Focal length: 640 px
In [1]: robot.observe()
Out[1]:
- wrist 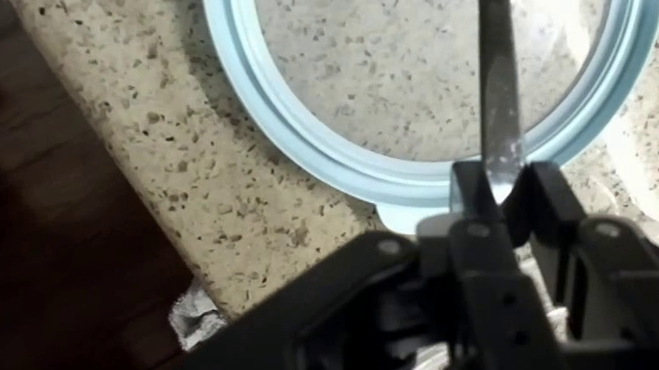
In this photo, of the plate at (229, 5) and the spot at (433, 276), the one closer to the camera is the spot at (433, 276).
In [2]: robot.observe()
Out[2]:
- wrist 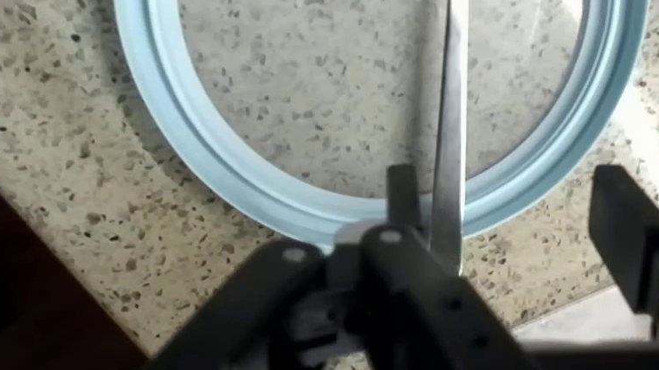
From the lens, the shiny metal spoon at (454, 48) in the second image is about 224 mm away.
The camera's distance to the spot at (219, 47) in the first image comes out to 230 mm.
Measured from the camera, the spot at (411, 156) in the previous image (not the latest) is 267 mm away.
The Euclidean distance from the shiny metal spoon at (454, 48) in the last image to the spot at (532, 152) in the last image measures 56 mm.
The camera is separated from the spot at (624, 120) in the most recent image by 249 mm.
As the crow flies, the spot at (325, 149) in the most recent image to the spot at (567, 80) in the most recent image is 99 mm.
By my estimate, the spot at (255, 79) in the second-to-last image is 242 mm from the camera.
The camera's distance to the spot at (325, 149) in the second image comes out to 240 mm.
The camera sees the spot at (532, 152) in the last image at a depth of 247 mm.
